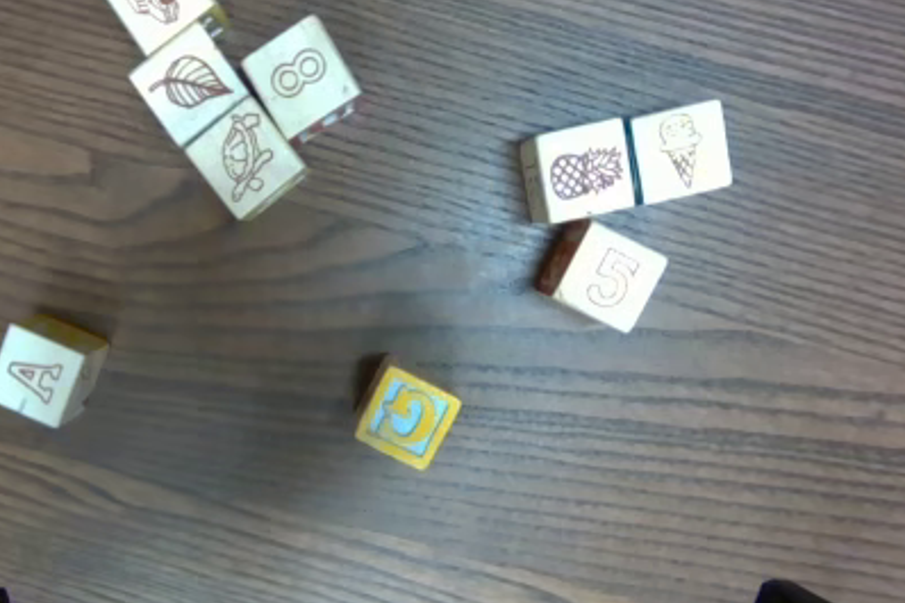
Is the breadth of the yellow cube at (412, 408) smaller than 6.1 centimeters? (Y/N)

Y

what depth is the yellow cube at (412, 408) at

26.5 centimeters

